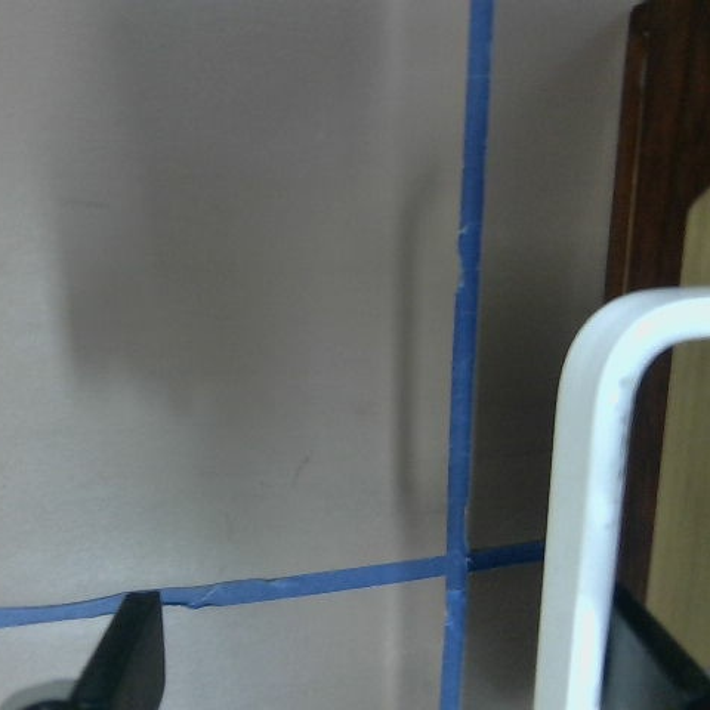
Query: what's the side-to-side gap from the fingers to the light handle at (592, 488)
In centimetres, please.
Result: 5 right
